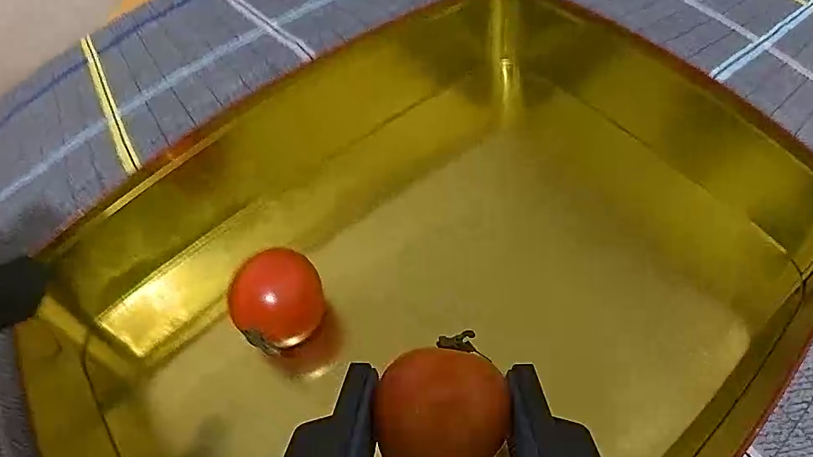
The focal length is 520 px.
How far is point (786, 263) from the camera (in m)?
0.168
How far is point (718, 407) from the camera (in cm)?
13.9
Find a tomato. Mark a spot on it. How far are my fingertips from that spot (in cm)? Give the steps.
Where the fingertips would meet: at (442, 388), depth ≈ 12.9 cm
Tomato: at (277, 303), depth ≈ 14.6 cm
Forward = object depth − fingertip depth = 14.6 − 12.9 = 1.7 cm
Right of the fingertips ≈ -4.8 cm
Down from the fingertips ≈ -2.0 cm
Distance = √(forward² + right² + down²) = √(1.7² + (-4.8)² + (-2.0)²) = 5.5 cm
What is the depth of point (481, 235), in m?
0.186
